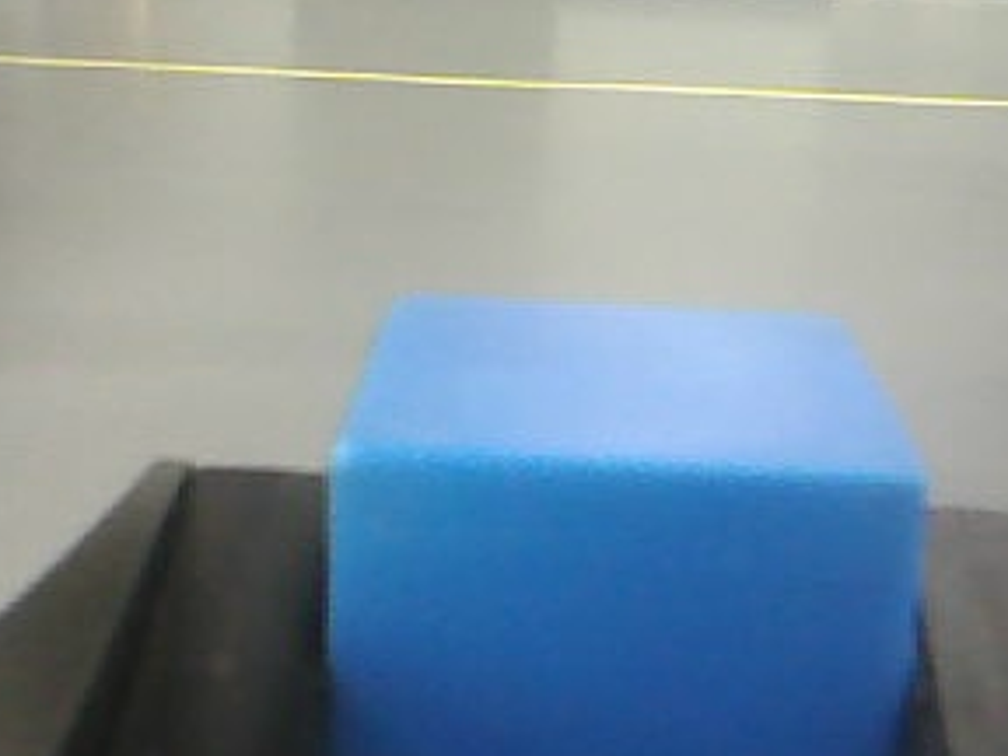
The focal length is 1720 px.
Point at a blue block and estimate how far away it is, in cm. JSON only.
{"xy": [628, 530], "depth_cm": 9.1}
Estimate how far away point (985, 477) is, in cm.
240.1
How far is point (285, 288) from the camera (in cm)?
289.1
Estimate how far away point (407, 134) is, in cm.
374.2
